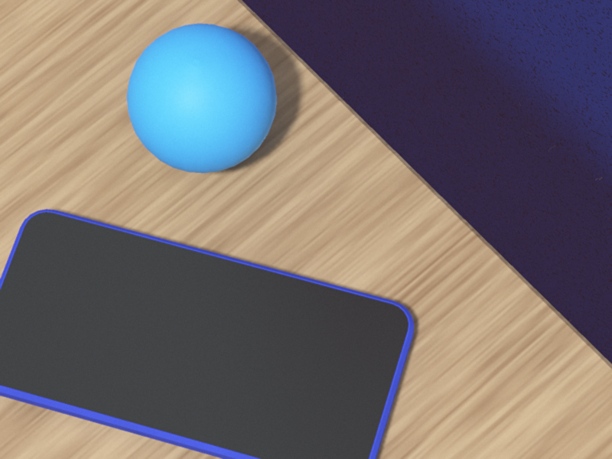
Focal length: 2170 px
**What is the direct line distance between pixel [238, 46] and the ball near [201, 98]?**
27 mm

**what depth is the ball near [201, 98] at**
795 mm

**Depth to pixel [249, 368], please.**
801 mm

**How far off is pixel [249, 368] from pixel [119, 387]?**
48 mm

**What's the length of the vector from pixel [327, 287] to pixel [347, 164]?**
56 mm

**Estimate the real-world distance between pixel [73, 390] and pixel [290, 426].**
82 mm

